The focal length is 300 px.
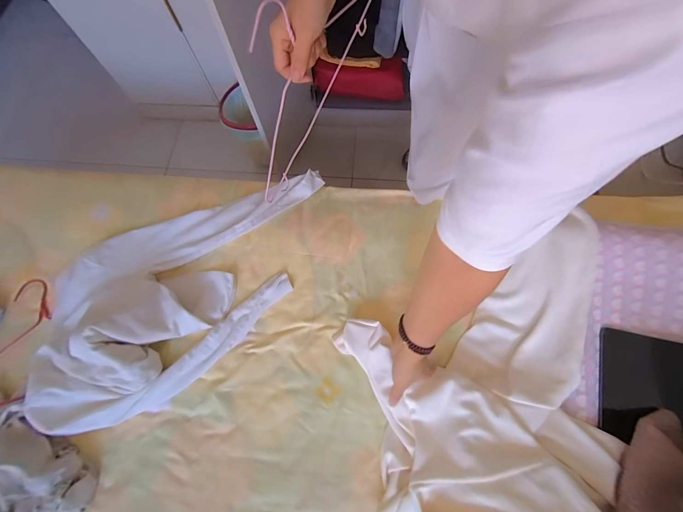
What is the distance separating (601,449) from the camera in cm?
44.6

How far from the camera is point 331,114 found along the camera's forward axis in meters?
1.167

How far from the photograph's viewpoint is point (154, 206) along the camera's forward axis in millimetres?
689

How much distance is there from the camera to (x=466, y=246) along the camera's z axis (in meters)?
0.250

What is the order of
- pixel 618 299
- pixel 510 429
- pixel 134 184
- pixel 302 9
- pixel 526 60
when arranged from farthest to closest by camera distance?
pixel 134 184 > pixel 618 299 > pixel 510 429 > pixel 302 9 > pixel 526 60

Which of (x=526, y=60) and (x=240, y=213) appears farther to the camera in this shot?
(x=240, y=213)

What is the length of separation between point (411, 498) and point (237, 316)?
0.427m

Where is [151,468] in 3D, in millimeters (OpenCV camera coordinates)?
(-332, 371, 521)

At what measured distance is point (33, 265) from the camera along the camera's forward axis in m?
0.615

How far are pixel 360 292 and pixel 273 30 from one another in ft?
1.465

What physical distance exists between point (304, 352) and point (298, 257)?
194 mm

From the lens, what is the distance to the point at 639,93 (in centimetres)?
10.9

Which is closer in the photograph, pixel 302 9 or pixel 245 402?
pixel 302 9

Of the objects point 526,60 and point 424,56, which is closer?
point 526,60

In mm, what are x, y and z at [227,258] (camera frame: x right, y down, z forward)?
(-246, 6, 641)

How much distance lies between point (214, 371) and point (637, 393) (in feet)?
3.556

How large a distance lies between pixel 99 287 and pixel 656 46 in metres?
0.767

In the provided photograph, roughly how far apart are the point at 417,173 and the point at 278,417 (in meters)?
0.558

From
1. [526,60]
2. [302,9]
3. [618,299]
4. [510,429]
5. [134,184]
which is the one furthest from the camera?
[134,184]

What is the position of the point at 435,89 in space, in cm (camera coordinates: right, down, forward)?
(16.7, -29.7, 53.1)

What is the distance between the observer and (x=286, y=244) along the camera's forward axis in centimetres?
64.9

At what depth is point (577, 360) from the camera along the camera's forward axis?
48.1 centimetres

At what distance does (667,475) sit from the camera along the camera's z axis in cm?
39.5
